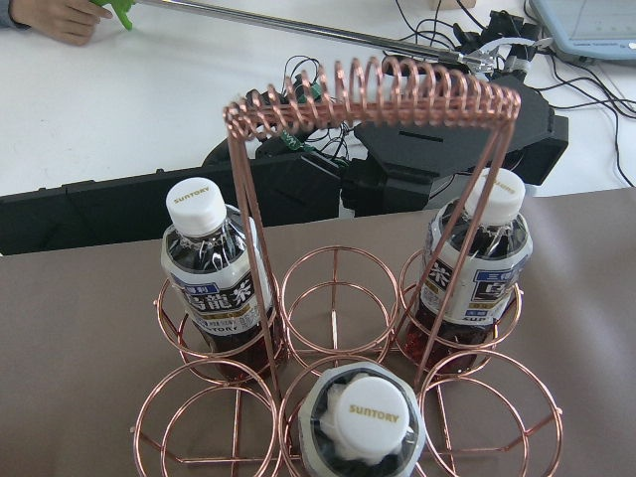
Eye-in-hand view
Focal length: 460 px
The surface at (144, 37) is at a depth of 88.8 cm.
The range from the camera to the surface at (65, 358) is 42.4 cm.
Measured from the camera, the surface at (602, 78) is 81.8 cm away.
